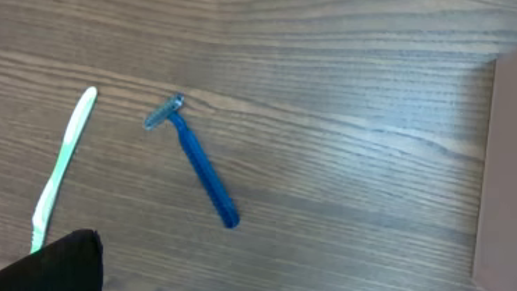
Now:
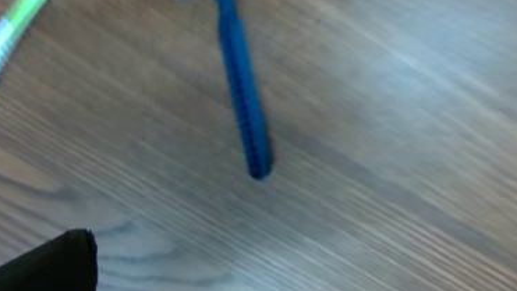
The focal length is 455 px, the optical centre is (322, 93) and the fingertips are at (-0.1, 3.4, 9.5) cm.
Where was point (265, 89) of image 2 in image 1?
[220, 168]
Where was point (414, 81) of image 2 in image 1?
[312, 131]
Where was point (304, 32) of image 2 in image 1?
[235, 123]
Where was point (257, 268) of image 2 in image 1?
out of view
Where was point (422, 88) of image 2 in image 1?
[319, 133]
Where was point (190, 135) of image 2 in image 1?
[182, 215]
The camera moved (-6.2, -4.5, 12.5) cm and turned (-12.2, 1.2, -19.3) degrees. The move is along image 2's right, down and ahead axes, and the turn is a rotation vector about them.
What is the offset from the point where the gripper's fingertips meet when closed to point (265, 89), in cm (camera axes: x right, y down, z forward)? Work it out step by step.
Same point in image 1: (220, 168)
Lens distortion: small
Corrected for the turn = (220, 168) rotated by (12.2, -1.2, 19.3) degrees = (208, 33)
Parallax in x = 208 − 265 = -57 px
Pixels from centre = 208 − 322 = -114 px
Depth = (focal length × move right − pixels from centre × move ahead) / parallax = (455 × (-6.2) − (-114) × 12.5) / (-57) = (-2821 − (-1425)) / (-57) = -1396 / (-57) = 24.5 cm
Right of the camera = (x − centre x) × depth / focal length = (265 − 322) × 24.5 / 455 = -3.1 cm
Down from the camera = (y − centre y) × depth / focal length = (89 − 93) × 24.5 / 455 = -0.2 cm
From the fingertips = (right, down, depth) − fingertips = (-3.1, -0.2, 24.5) − (-0.1, 3.4, 9.5) = (-3.0, -3.6, 15.0) cm
Between the fingers? no
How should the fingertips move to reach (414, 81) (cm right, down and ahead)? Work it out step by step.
Same point in image 1: (312, 131)
Lens distortion: small
Corrected for the turn = (312, 131) rotated by (12.2, -1.2, 19.3) degrees = (307, 28)
Parallax in x = 307 − 414 = -107 px
Pixels from centre = 307 − 322 = -15 px
Depth = (focal length × move right − pixels from centre × move ahead) / parallax = (455 × (-6.2) − (-15) × 12.5) / (-107) = (-2821 − (-187.5)) / (-107) = -2633.5 / (-107) = 24.6 cm
Right of the camera = (x − centre x) × depth / focal length = (414 − 322) × 24.6 / 455 = 5.0 cm
Down from the camera = (y − centre y) × depth / focal length = (81 − 93) × 24.6 / 455 = -0.6 cm
From the fingertips = (right, down, depth) − fingertips = (5.0, -0.6, 24.6) − (-0.1, 3.4, 9.5) = (5.1, -4.0, 15.1) cm
Between the fingers? no
